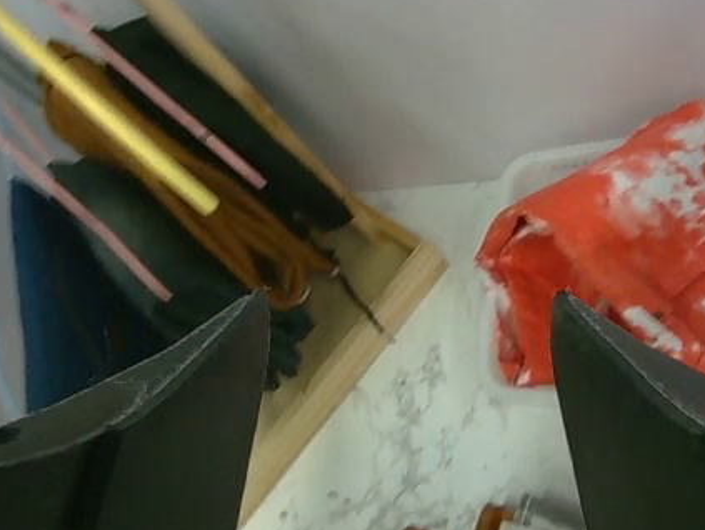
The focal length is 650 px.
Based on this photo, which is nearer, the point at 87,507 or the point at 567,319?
the point at 87,507

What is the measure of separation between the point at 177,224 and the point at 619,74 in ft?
1.411

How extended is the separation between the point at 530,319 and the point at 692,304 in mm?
137

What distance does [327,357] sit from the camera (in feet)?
2.480

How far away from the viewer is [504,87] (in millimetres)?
654

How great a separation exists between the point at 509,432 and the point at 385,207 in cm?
35.6

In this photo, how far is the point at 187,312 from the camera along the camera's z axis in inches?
21.00

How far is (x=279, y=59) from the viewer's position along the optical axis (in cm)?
70.5

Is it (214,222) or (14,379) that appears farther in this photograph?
(14,379)

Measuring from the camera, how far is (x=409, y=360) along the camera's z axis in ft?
2.459

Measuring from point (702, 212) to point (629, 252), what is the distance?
77 millimetres

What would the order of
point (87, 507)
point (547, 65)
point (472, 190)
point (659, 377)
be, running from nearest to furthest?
point (87, 507), point (659, 377), point (547, 65), point (472, 190)

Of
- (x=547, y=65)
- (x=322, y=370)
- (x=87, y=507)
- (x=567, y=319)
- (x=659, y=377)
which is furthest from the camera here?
(x=322, y=370)

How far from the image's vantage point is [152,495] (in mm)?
88

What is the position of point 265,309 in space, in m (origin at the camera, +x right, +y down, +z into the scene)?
(-0.020, 0.010, 0.155)

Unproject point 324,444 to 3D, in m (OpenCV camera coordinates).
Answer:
(-0.030, 0.201, 0.755)

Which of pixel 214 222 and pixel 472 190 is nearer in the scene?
pixel 214 222

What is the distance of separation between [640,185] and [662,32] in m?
0.152

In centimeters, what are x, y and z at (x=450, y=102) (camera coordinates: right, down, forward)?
(10.8, -17.8, 69.8)

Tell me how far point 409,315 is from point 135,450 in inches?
27.38

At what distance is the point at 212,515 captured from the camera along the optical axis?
0.369 ft

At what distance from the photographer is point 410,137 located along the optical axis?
2.542ft

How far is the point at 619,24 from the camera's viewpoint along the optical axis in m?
0.544
